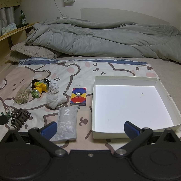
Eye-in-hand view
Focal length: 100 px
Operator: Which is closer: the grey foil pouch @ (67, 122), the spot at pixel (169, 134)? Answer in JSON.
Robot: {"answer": "spot at pixel (169, 134)"}
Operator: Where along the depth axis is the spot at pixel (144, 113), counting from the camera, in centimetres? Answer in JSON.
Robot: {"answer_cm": 34.9}
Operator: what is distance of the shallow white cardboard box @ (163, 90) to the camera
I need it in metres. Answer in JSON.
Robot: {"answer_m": 0.388}
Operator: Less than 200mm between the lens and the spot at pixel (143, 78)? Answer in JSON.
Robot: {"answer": false}
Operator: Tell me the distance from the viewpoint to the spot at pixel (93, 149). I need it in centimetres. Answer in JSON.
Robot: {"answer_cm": 26.9}
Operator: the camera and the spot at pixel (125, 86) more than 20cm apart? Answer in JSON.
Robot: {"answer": true}
